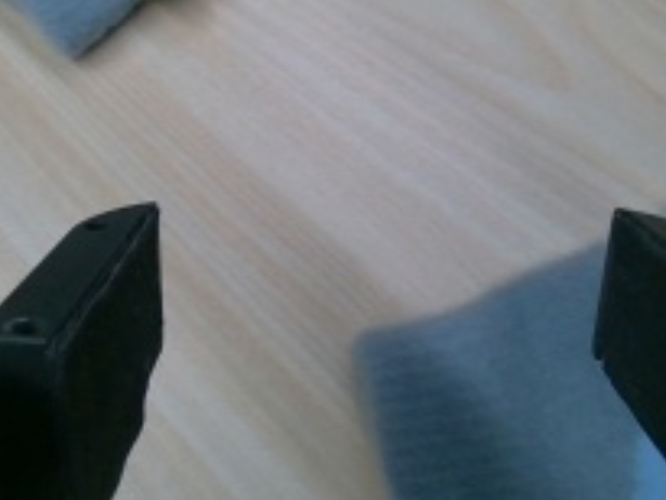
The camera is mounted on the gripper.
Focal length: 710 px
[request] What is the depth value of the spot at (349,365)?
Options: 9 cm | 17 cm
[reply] 17 cm
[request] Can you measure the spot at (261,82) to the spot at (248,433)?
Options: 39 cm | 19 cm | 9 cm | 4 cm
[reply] 9 cm
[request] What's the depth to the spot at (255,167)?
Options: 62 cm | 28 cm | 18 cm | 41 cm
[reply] 18 cm
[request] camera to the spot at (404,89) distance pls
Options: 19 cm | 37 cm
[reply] 19 cm
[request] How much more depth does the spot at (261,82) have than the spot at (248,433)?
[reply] 3 cm
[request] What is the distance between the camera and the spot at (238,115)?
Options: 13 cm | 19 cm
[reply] 19 cm
